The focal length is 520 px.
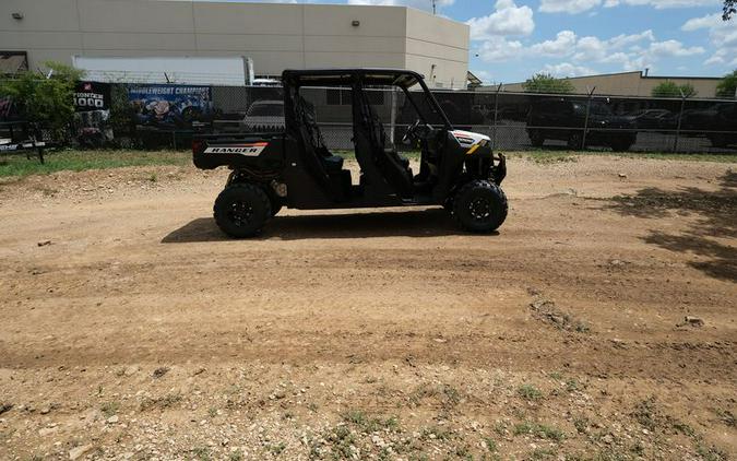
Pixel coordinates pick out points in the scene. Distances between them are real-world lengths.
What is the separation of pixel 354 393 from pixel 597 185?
389 inches

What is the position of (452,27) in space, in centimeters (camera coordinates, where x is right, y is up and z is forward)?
(676, 1629, 4194)

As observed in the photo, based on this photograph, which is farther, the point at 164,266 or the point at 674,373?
the point at 164,266

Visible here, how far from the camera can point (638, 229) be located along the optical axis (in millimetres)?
7344

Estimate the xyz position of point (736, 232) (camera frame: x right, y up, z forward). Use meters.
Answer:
(5.22, -0.02, 7.39)

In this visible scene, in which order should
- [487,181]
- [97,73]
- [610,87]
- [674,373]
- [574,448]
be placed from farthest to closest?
[610,87] > [97,73] > [487,181] > [674,373] > [574,448]

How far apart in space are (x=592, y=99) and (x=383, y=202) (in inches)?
498

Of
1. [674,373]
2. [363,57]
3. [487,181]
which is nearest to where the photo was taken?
[674,373]

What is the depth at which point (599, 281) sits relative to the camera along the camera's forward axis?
5.23m

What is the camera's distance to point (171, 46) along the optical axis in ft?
118

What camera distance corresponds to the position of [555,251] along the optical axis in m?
6.16

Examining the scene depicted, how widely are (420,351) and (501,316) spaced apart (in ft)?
3.16

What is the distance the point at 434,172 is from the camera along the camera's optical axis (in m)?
7.22

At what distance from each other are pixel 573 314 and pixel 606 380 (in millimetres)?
1020

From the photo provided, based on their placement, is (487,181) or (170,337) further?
(487,181)

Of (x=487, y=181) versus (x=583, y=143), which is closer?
(x=487, y=181)

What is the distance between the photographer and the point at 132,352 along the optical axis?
3783 millimetres

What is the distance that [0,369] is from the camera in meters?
3.57

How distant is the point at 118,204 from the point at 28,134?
26.4ft

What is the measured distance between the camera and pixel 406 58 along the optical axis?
37.7 m

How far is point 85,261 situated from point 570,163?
12518mm

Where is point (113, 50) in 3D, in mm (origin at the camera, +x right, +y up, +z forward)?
(-17513, 12311, 35750)

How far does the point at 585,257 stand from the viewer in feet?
19.6
